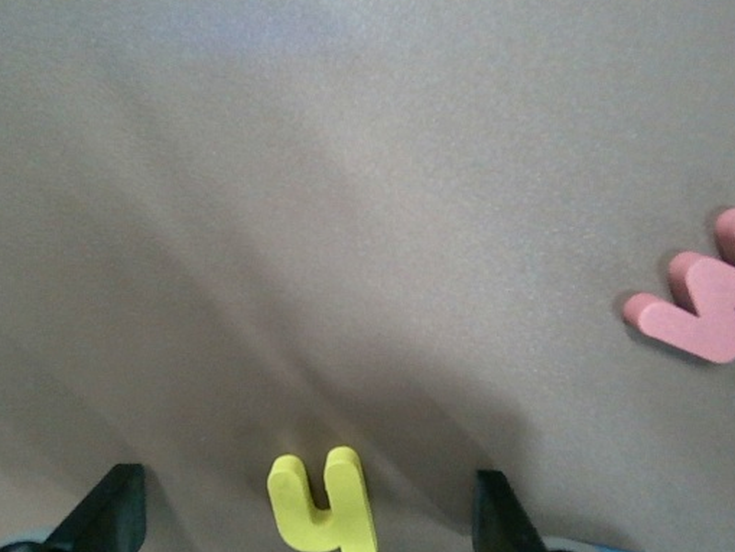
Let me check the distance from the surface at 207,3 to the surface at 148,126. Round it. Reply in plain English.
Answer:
~3 centimetres
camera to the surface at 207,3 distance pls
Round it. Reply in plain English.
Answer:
It's 12 centimetres away.
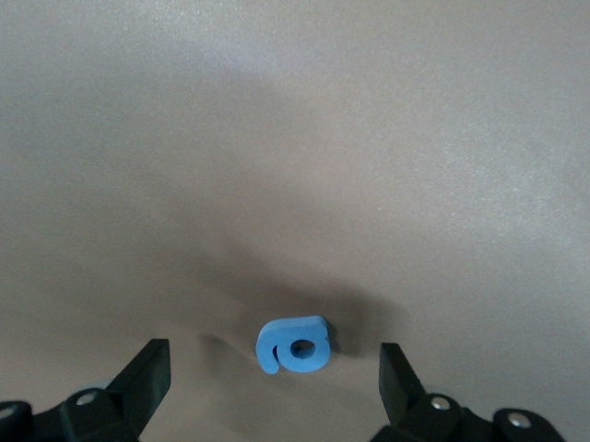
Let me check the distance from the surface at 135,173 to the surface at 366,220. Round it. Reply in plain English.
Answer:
~10 centimetres
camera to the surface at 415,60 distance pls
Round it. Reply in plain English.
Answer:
It's 14 centimetres away.
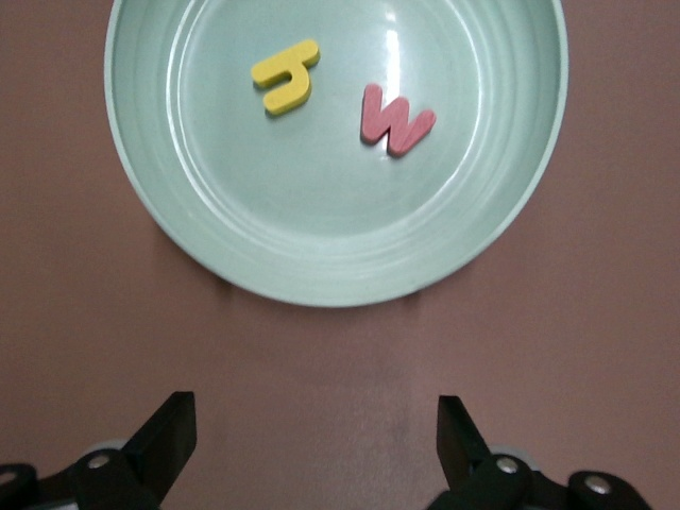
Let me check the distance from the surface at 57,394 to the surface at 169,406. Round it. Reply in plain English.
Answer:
~13 centimetres
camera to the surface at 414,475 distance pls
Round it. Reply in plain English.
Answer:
It's 22 centimetres away.
